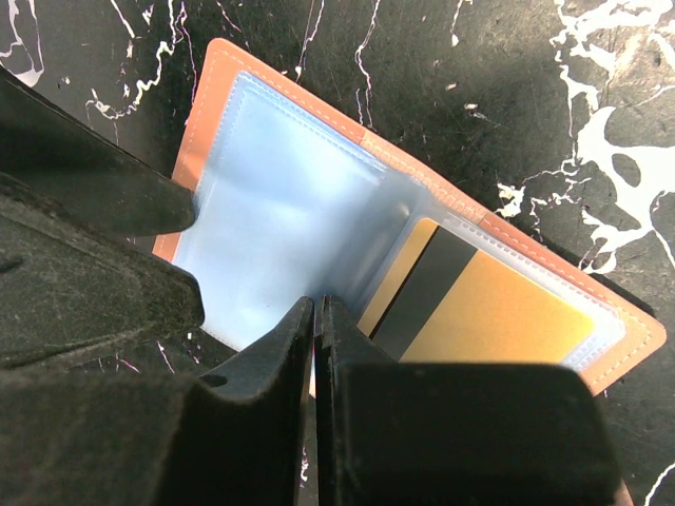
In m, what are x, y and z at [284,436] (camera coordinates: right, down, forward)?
(-0.011, 0.036, 0.083)

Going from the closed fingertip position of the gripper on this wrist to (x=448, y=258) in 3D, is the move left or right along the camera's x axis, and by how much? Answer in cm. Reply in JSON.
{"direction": "right", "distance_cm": 4.2}

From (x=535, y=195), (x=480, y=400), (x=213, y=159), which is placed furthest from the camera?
(x=213, y=159)

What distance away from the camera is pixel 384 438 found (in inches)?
1.35

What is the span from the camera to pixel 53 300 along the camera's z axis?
0.076 metres

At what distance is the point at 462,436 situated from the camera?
3.1cm

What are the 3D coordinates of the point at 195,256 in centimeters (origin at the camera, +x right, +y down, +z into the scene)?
(-5.6, 0.0, 16.2)

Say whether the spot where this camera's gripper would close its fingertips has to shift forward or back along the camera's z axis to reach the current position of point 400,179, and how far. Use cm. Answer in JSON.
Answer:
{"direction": "back", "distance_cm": 2.2}

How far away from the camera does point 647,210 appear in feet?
0.351

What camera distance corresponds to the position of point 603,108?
10.3cm

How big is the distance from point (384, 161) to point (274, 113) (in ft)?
0.129

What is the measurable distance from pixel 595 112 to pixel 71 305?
127 millimetres

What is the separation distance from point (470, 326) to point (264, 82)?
0.336 feet

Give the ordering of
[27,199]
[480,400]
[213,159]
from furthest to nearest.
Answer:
[213,159] → [27,199] → [480,400]

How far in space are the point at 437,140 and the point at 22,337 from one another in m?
0.110

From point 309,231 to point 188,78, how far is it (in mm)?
69

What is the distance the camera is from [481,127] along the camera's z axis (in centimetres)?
11.5

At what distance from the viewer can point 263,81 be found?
0.438ft

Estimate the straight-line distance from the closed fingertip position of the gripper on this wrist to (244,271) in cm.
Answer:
3.0

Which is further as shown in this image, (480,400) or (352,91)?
(352,91)

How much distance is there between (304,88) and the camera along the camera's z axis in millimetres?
131

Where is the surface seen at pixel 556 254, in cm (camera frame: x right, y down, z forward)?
(6.2, -0.1, 11.8)

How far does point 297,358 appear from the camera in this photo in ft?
0.343

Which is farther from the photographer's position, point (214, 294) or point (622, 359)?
point (214, 294)

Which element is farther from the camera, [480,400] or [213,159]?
[213,159]

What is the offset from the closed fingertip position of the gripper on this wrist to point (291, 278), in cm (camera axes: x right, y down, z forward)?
(-0.9, -0.9, 0.2)

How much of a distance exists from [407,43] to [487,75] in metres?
0.024
